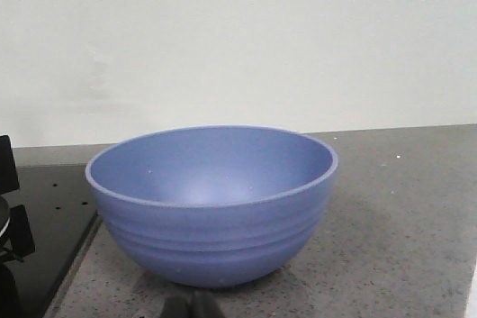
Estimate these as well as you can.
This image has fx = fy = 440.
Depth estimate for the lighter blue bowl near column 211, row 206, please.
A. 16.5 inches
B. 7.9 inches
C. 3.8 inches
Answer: B
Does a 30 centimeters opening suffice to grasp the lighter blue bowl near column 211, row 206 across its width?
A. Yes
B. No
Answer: A
